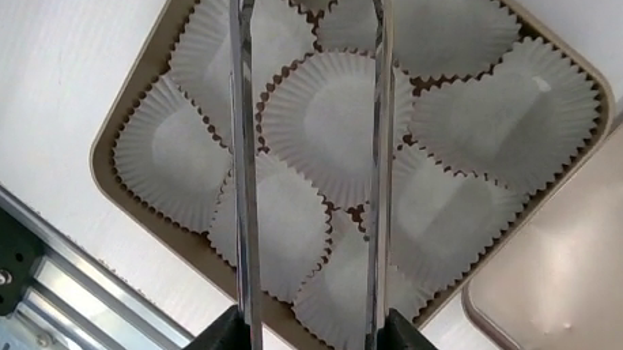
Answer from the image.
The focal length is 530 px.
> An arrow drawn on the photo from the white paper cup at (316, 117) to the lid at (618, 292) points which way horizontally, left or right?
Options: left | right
right
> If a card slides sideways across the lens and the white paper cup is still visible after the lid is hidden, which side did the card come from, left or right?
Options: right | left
right
